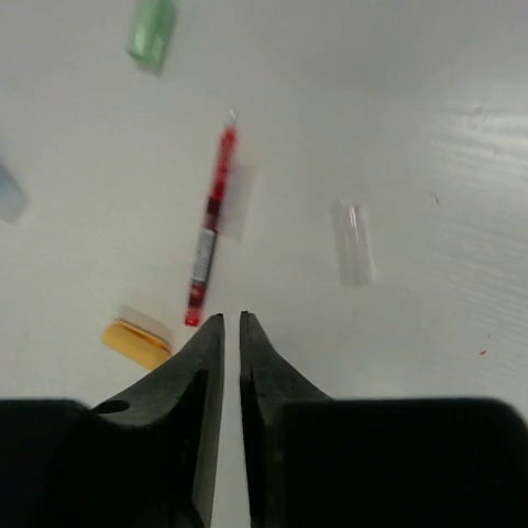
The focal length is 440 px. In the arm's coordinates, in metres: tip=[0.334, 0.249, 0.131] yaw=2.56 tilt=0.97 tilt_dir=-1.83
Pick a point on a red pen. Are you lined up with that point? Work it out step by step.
Red pen: pixel (229, 138)
Spot straight below the gripper: (309, 306)
Error right in the picture ≈ -0.042 m
Error up in the picture ≈ 0.093 m
Picture right, in the arm's axes = (cos(yaw), sin(yaw)) = (cos(2.56), sin(2.56)) = (-0.836, 0.549)
Picture up, in the arm's axes = (-sin(yaw), cos(yaw)) = (-0.549, -0.836)
Move = error right · picture right + error up · picture up = -0.042 · (-0.836, 0.549) + 0.093 · (-0.549, -0.836) = (-0.016, -0.101) m
New position = tip + move = (0.334, 0.249) + (-0.016, -0.101) = (0.318, 0.148) m
Distance to move = √((-0.016)² + (-0.101)²) = 0.102 m
Lined up (within 0.02 m)? 0.102 ≥ 0.02, so no
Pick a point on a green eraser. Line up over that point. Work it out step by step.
Green eraser: pixel (153, 19)
Spot straight below the gripper: (309, 306)
Error right in the picture ≈ -0.076 m
Error up in the picture ≈ 0.157 m
Picture right, in the arm's axes = (cos(yaw), sin(yaw)) = (cos(2.56), sin(2.56)) = (-0.836, 0.549)
Picture up, in the arm's axes = (-sin(yaw), cos(yaw)) = (-0.549, -0.836)
Move = error right · picture right + error up · picture up = -0.076 · (-0.836, 0.549) + 0.157 · (-0.549, -0.836) = (-0.023, -0.173) m
New position = tip + move = (0.334, 0.249) + (-0.023, -0.173) = (0.311, 0.076) m
Distance to move = √((-0.023)² + (-0.173)²) = 0.175 m
Already lined up (within 0.02 m)? 0.175 ≥ 0.02, so no
